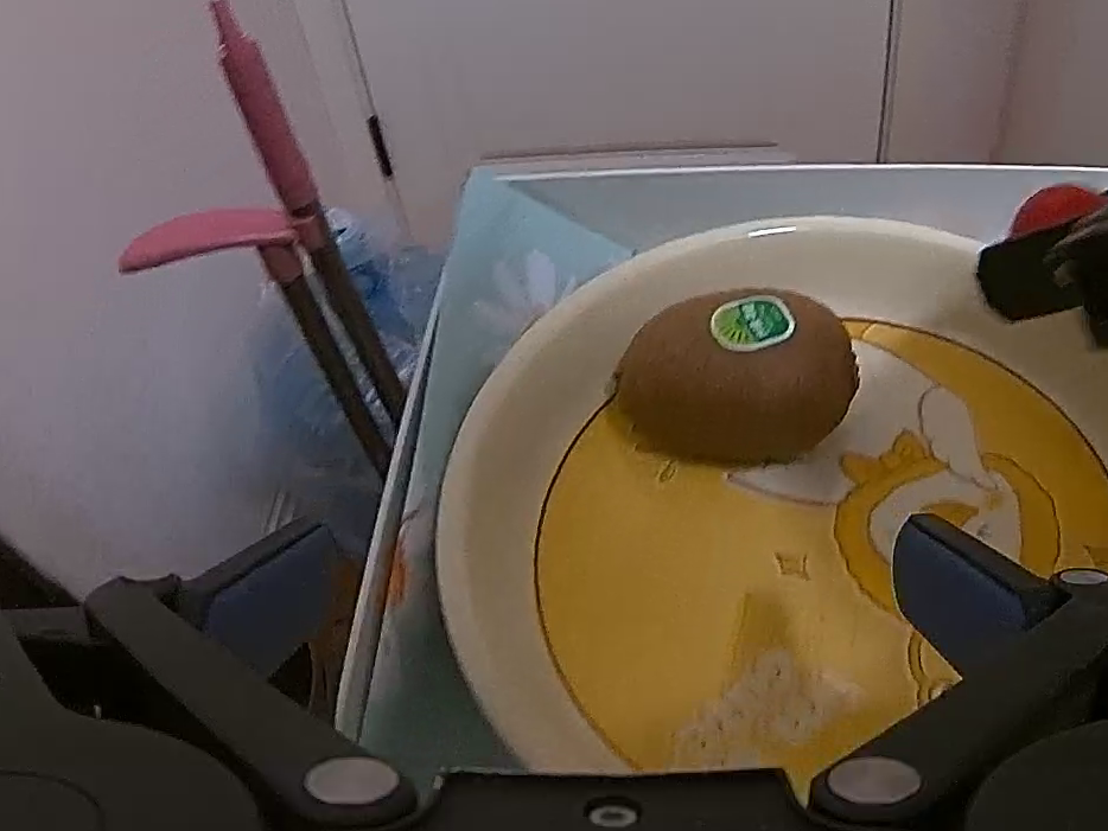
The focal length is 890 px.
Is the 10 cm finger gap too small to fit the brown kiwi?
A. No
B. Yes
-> A
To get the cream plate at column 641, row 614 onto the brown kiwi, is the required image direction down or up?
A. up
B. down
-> A
